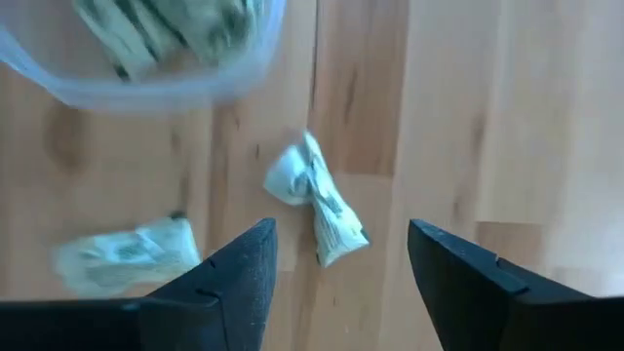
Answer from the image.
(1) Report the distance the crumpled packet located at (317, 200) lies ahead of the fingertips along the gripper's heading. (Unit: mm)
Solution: 35 mm
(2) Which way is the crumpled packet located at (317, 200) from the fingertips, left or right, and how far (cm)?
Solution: 1.0 cm left
